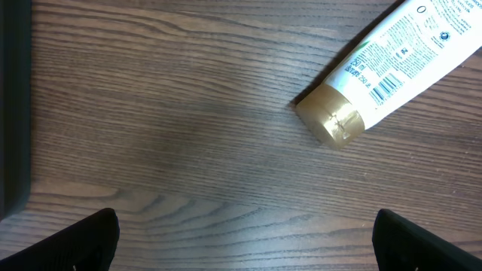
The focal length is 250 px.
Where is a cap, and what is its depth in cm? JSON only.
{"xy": [328, 114], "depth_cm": 16.8}
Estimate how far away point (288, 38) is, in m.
0.206
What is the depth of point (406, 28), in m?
0.172
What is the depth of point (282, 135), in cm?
22.0
